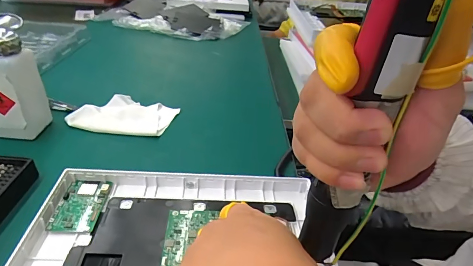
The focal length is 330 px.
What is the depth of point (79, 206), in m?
0.309
